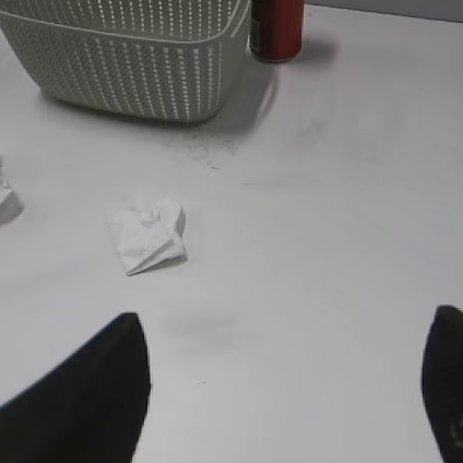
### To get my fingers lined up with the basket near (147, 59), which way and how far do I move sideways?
4.0 in to the left, more or less.

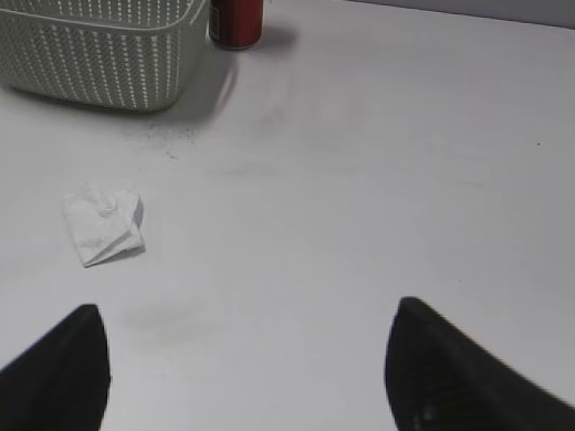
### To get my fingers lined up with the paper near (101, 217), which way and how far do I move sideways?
4.2 in to the left, more or less.

